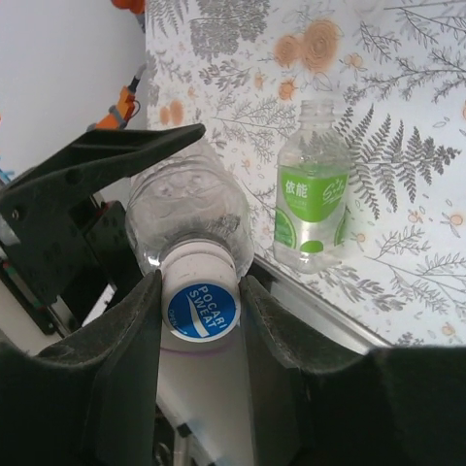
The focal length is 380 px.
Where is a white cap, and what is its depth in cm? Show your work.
Pixel: (201, 301)
Endpoints: (199, 241), (202, 342)
Size in the image = √((202 - 199)² + (342 - 241)²) = 101 px
True size ≈ 3.8 cm
Distance from the camera = focal length × true size / size in the image = 380 × 3.8 / 101 = 14.3 cm
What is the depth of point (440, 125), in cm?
28.8
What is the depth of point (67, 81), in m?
0.646
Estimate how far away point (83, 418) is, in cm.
5.9
